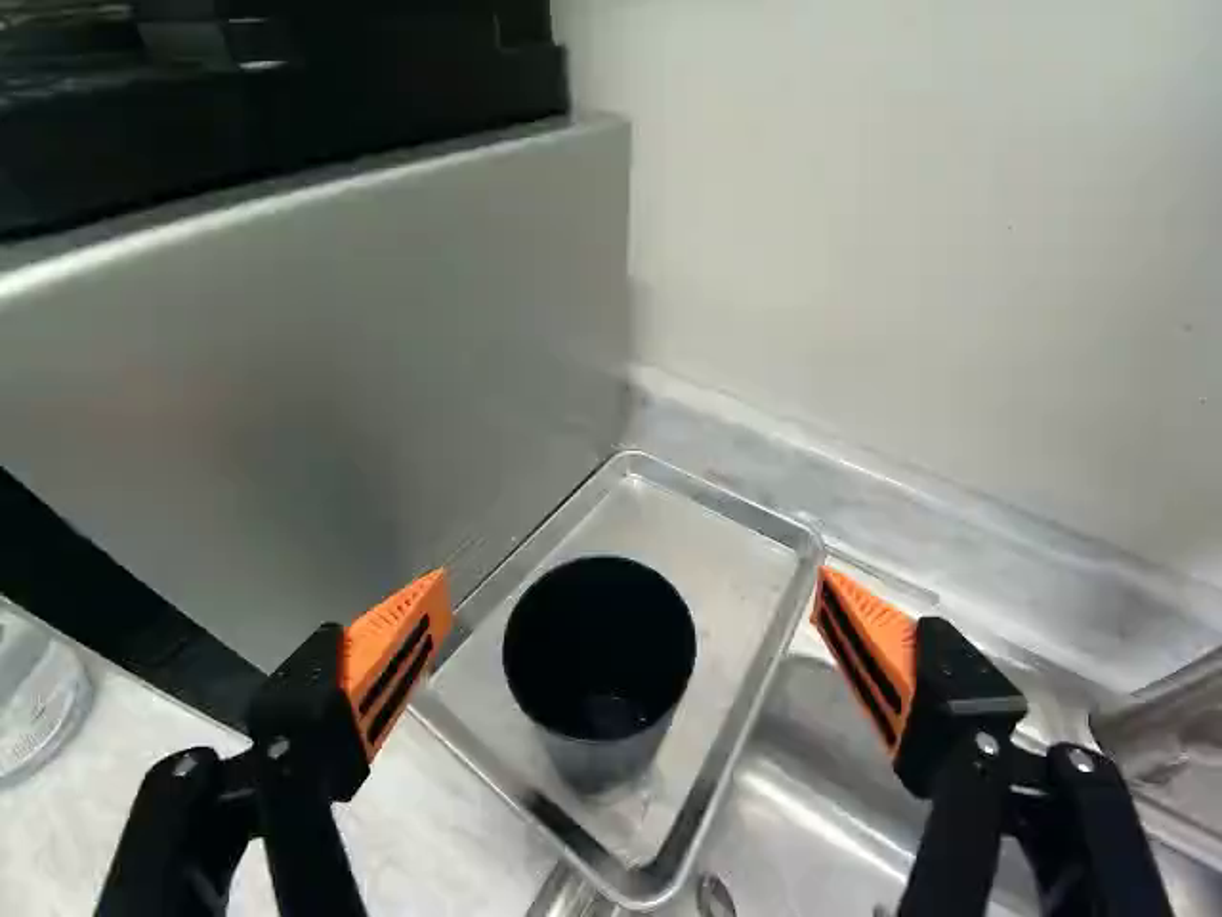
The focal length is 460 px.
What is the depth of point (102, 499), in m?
0.153
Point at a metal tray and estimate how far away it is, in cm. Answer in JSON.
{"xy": [739, 562], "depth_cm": 44.3}
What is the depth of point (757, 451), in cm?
45.9
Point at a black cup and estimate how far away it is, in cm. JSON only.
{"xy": [600, 635], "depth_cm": 28.5}
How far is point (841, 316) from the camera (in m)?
0.369
